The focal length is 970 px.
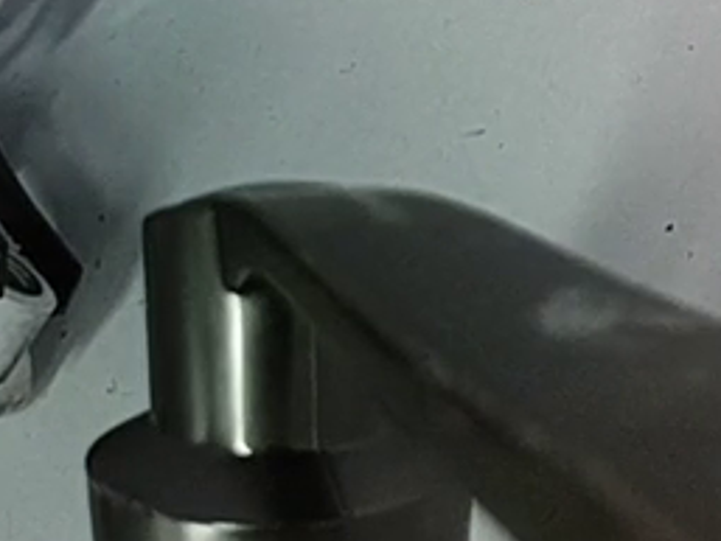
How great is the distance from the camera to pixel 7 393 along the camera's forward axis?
29.2cm

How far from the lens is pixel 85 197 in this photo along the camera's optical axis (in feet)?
1.023

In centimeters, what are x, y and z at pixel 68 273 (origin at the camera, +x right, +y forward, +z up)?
(-9.1, 29.2, -0.1)

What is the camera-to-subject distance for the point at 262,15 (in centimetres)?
31.5

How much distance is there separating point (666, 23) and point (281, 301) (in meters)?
0.241

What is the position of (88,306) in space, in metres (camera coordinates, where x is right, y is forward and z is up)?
(-0.087, 0.300, -0.012)

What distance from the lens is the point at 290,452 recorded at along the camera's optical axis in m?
0.072

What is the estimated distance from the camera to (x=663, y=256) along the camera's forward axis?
25.9 cm

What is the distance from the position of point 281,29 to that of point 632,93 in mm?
115

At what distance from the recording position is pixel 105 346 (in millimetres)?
294

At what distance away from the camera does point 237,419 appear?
7.2 cm

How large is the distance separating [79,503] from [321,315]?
0.239m

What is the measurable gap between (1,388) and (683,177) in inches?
8.47

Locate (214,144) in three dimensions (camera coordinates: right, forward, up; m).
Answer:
(-0.047, 0.305, 0.040)

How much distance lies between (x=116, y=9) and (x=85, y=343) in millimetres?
123

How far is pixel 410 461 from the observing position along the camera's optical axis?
73 mm

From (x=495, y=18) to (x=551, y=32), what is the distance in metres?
0.019

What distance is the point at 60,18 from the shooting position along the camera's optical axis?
0.338 meters
